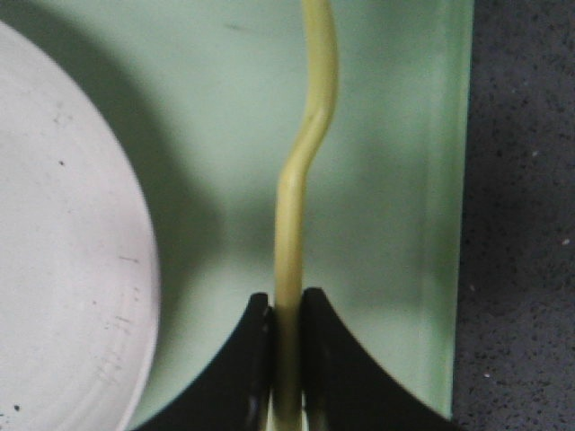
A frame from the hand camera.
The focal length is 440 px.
Quick sanity check: pixel (490, 54) more than 37 cm out from the camera?
=> No.
What's the range from the camera to pixel (398, 71)? Roughly is fine.
=> 16 cm.
Pixel (22, 413) and pixel (114, 154): which of them is farther from the lens?
=> Pixel (22, 413).
What's the as-the-crow-flies distance from pixel (461, 393) to pixel (145, 45)? Roughly is fine.
=> 18 cm.
How far does pixel (145, 45) lie from the point of view of this shot? Roughly is fine.
=> 16 cm.
What depth does the camera see pixel (190, 194) at? Roughly is fine.
=> 17 cm.
